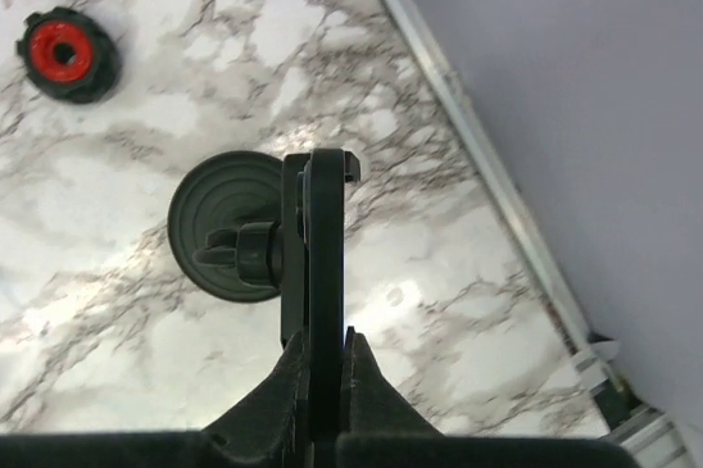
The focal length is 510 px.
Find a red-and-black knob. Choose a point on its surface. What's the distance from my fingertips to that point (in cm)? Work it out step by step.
Where the fingertips would meet: pixel (333, 343), depth ≈ 14.9 cm
Red-and-black knob: pixel (72, 62), depth ≈ 32.7 cm
Ahead = object depth − fingertip depth = 32.7 − 14.9 = 17.8 cm
Right of the fingertips ≈ -17.8 cm
Down from the fingertips ≈ -16.1 cm
Distance = √(ahead² + right² + down²) = √(17.8² + (-17.8)² + (-16.1)²) = 29.9 cm
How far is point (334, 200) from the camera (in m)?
0.123
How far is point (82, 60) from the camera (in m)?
0.320
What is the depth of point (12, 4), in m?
0.334
